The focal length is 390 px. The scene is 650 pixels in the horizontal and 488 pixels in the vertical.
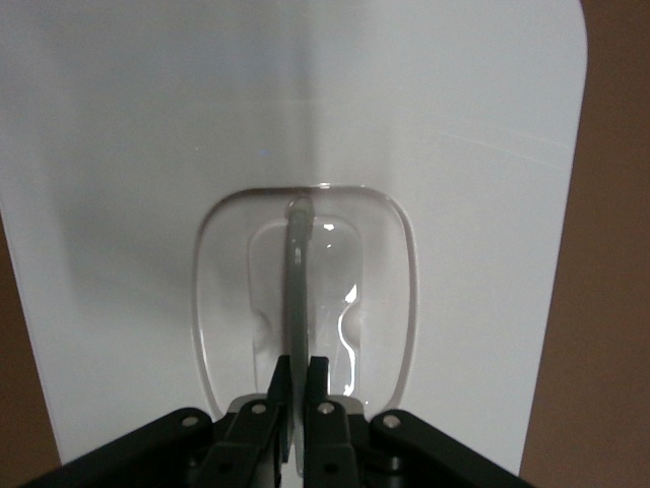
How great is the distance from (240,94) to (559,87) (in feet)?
0.531

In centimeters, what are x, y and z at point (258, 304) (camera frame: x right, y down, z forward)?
(-3.8, 3.0, 21.3)

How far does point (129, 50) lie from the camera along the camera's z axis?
183 millimetres

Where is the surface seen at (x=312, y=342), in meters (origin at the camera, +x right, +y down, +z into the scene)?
(-0.009, 0.051, 0.217)

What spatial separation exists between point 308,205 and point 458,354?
128mm

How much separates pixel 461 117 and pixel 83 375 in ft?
0.821

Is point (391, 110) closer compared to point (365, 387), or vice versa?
point (391, 110)

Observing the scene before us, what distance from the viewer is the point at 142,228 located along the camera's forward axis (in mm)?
208

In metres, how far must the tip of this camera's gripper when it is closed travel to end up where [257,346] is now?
0.061

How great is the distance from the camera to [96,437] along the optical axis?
23.2 centimetres

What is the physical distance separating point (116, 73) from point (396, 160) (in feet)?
0.470

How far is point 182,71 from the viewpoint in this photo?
187mm

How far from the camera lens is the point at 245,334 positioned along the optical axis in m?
0.217

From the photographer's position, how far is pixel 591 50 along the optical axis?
209 millimetres

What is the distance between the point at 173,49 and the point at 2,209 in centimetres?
11.9

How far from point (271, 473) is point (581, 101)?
226 mm

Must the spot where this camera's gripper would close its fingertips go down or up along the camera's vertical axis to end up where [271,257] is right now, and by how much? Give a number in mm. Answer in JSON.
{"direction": "up", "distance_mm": 57}

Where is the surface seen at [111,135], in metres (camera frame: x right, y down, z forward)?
(-0.108, -0.056, 0.194)

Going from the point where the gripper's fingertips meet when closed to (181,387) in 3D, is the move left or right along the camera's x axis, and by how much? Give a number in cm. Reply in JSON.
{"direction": "left", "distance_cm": 7.5}

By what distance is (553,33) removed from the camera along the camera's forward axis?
0.193 m

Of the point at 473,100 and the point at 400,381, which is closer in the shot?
the point at 473,100

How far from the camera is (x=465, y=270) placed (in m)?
0.224

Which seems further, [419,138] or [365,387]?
[365,387]

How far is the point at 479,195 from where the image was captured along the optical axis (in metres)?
0.211

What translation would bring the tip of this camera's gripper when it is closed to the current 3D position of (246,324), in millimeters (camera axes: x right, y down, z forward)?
(-35, -20, 52)
